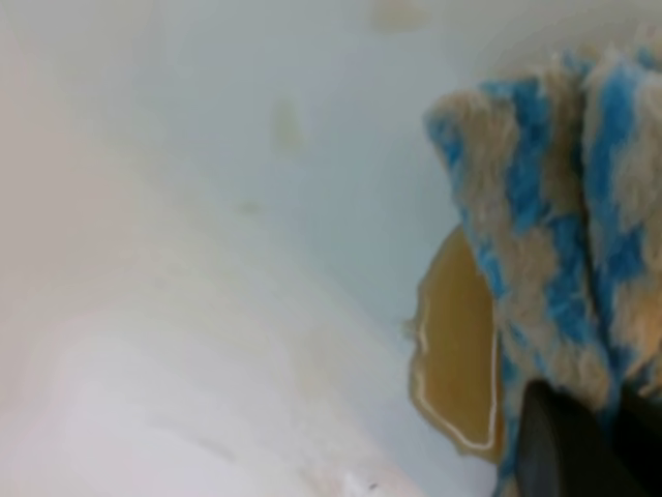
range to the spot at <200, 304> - 16 cm
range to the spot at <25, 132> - 17 cm
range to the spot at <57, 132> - 17 cm
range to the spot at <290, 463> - 16 cm
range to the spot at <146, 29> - 16 cm
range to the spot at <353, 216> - 15 cm
